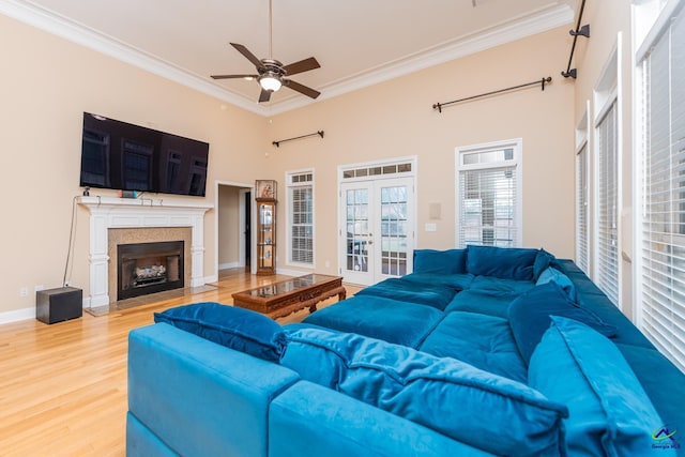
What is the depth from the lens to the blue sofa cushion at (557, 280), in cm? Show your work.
Opposite edges: (536, 282), (577, 298)
Actual size parallel to the image plane ≈ 30.0 cm
Size in pixels = √((577 - 536)² + (298 - 282)²) = 44 px
Focal length ≈ 300 px
Depth = focal length × actual size / size in pixels = 300 × 30.0 / 44 = 204.5 cm
